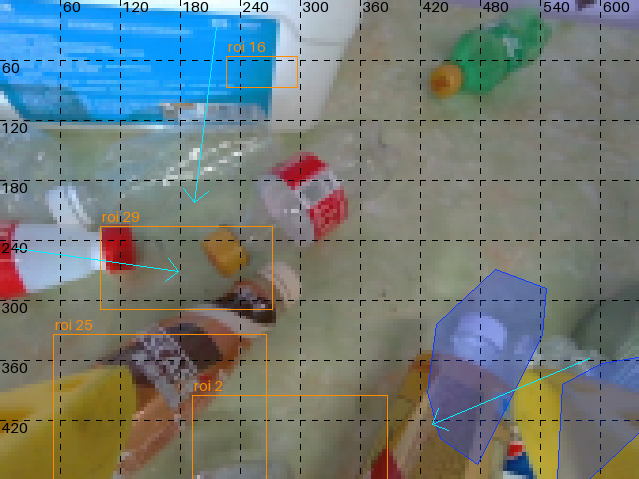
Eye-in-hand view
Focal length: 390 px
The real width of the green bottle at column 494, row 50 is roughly 5.6 cm.
